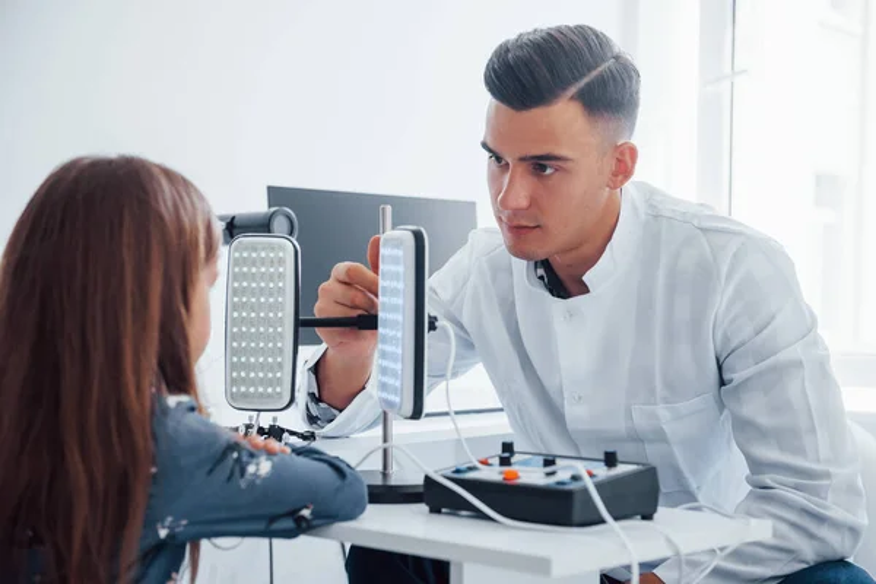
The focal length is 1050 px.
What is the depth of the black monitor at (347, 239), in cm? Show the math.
Endpoints: (268, 205), (477, 221)
Physical size: about 38.8 cm
Size in pixels = sqrt((477 - 268)^2 + (221 - 205)^2) = 210 px
Depth = focal length * physical size / size in pixels = 1050 * 38.8 / 210 = 194.0 cm
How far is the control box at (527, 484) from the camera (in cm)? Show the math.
Endpoints: (424, 476), (659, 496)
Physical size: about 25.3 cm
Size in pixels = sqrt((659 - 424)^2 + (496 - 476)^2) = 236 px
Depth = focal length * physical size / size in pixels = 1050 * 25.3 / 236 = 112.6 cm
